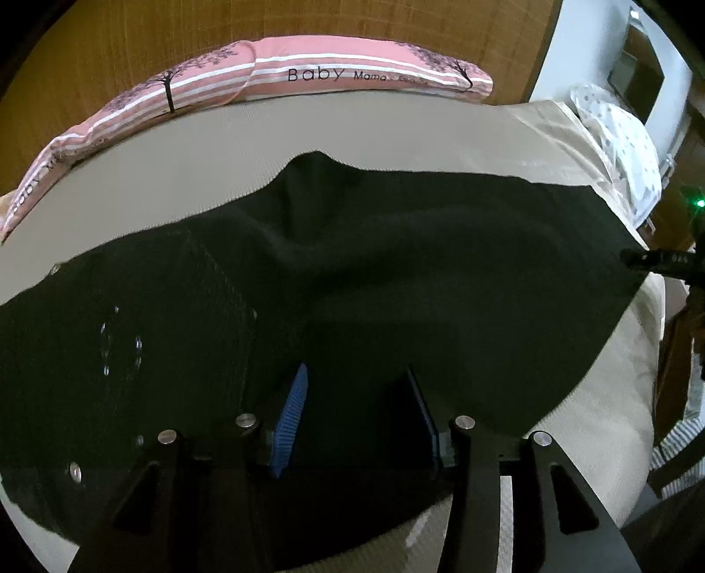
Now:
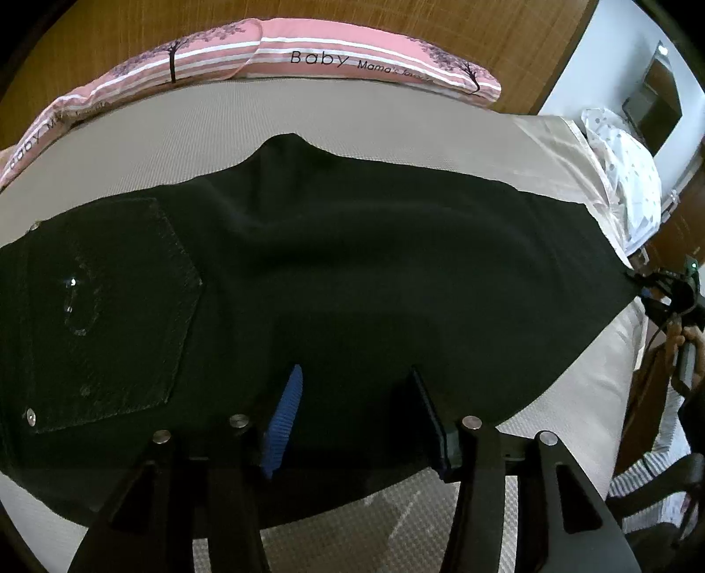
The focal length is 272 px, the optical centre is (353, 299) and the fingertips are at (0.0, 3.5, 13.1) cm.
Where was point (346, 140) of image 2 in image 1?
[364, 154]
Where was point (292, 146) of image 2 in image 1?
[318, 164]
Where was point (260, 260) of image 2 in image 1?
[299, 282]
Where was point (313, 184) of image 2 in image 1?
[342, 200]
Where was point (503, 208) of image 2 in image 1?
[520, 203]
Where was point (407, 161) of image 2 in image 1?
[425, 168]
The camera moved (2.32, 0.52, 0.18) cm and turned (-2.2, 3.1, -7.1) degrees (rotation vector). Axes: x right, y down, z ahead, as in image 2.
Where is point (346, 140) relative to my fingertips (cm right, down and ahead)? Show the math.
Same point in image 1: (364, 154)
Lens distortion: too large to triangulate
Estimated depth: about 24.7 cm
Right of the camera: about -0.7 cm
Down from the camera: about -16.3 cm
From the fingertips = (right, down, depth) - fingertips = (-0.7, -16.3, 24.7) - (0.0, 3.5, 13.1) = (-0.7, -19.8, 11.6) cm
Between the fingers? no
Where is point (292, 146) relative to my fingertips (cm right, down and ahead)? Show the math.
Same point in image 1: (318, 164)
Lens distortion: too large to triangulate
Estimated depth: about 18.4 cm
Right of the camera: about -4.7 cm
Down from the camera: about -11.9 cm
From the fingertips = (right, down, depth) - fingertips = (-4.7, -11.9, 18.4) - (0.0, 3.5, 13.1) = (-4.7, -15.4, 5.3) cm
Between the fingers? no
